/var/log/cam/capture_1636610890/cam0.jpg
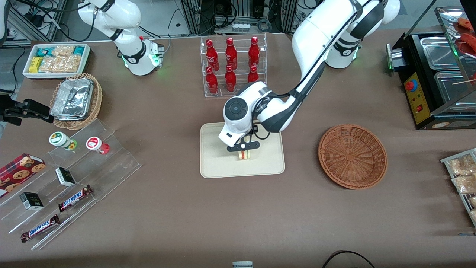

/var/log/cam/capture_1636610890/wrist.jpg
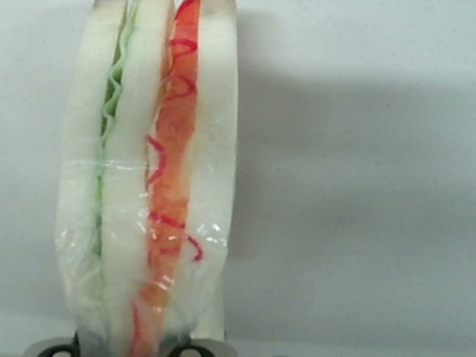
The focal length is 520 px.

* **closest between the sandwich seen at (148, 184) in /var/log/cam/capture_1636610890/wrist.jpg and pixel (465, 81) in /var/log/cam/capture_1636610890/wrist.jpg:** the sandwich seen at (148, 184) in /var/log/cam/capture_1636610890/wrist.jpg
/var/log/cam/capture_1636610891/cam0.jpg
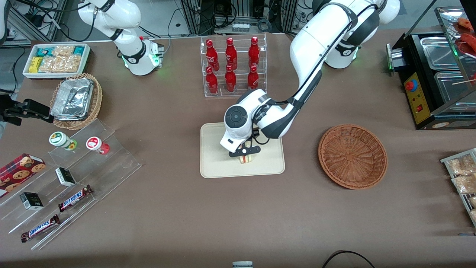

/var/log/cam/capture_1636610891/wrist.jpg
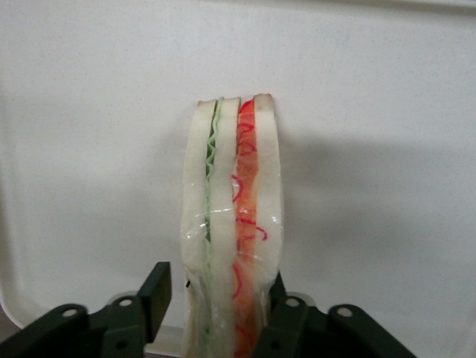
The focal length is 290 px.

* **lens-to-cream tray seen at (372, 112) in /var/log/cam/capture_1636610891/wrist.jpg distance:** 17 centimetres
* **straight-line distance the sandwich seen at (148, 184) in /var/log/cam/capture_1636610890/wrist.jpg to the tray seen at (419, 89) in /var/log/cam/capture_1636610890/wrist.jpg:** 13 centimetres
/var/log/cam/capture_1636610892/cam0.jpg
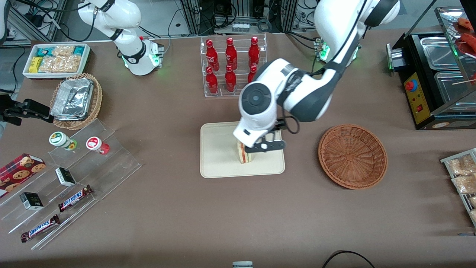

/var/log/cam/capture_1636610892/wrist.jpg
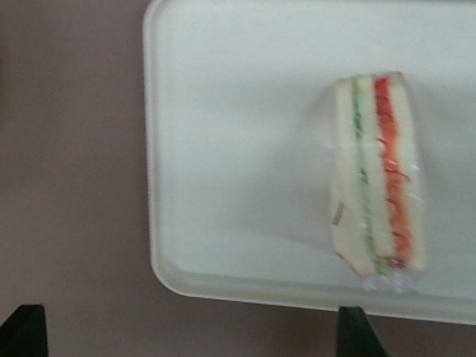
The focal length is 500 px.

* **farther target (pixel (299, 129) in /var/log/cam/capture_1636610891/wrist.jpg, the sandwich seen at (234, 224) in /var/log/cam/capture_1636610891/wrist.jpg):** pixel (299, 129) in /var/log/cam/capture_1636610891/wrist.jpg
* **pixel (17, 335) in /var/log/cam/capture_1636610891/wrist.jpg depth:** 10 centimetres
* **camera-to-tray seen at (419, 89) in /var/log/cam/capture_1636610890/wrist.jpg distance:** 22 centimetres
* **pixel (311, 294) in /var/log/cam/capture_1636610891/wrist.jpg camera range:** 22 centimetres
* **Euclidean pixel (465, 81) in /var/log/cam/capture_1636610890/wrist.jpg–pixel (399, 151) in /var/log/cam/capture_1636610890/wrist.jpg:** 4 centimetres
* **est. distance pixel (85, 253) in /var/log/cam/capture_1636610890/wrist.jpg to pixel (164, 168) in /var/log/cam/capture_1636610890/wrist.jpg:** 3 centimetres
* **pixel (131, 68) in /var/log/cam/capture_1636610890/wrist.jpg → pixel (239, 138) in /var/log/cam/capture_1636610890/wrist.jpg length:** 8 centimetres
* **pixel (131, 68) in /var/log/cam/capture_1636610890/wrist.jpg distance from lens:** 15 centimetres
